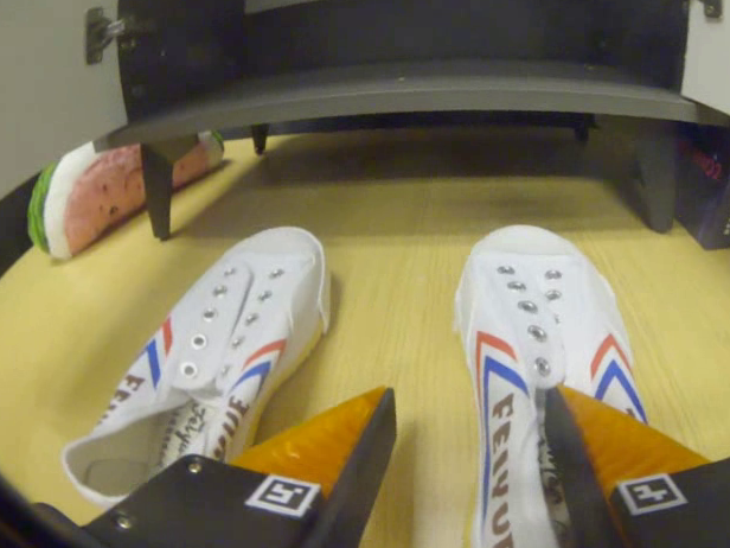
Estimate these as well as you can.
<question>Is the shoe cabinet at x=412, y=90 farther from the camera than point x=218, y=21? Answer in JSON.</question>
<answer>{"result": false}</answer>
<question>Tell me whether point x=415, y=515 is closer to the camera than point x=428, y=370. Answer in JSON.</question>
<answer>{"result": true}</answer>
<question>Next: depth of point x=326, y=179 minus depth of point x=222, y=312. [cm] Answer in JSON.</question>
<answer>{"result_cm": 23.2}</answer>
